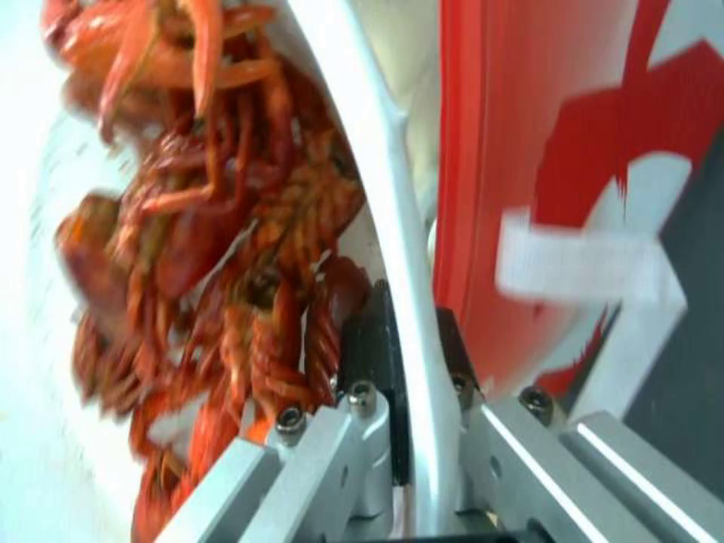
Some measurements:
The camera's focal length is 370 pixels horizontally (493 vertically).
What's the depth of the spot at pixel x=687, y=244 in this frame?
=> 319 millimetres.
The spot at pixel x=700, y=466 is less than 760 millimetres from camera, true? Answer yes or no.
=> Yes.
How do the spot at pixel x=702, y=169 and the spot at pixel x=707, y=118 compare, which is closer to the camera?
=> The spot at pixel x=707, y=118.
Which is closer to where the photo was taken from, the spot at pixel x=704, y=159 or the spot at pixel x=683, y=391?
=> The spot at pixel x=704, y=159.
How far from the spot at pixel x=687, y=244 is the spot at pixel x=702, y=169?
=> 50 millimetres.
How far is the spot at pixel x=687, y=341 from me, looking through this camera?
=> 324 millimetres.
